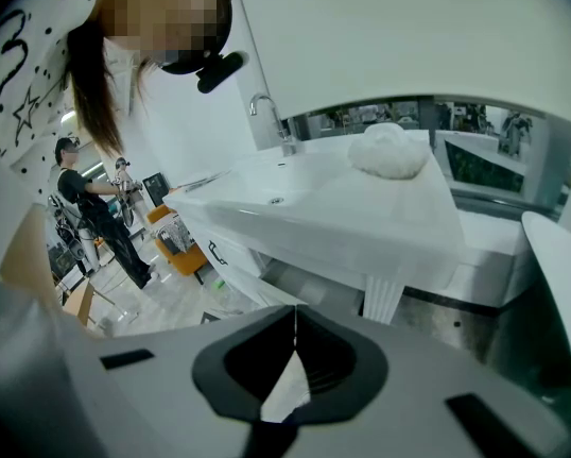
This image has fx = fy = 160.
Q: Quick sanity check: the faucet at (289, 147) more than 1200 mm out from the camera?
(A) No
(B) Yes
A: A
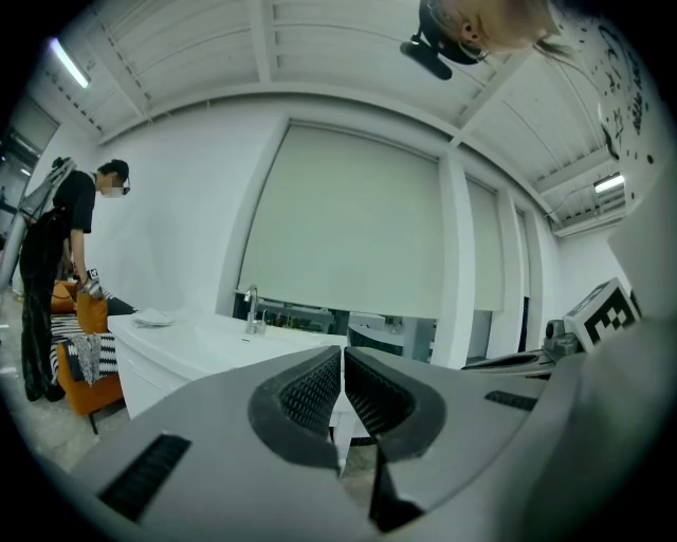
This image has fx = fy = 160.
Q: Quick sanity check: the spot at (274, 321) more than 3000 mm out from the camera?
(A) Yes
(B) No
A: B
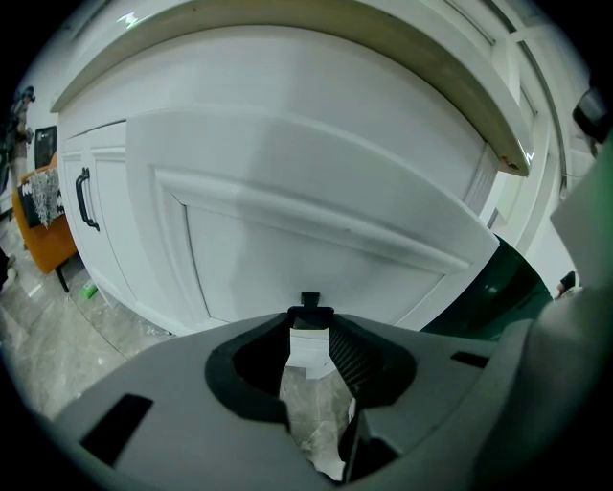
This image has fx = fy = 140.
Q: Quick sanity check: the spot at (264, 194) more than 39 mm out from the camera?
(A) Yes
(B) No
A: A
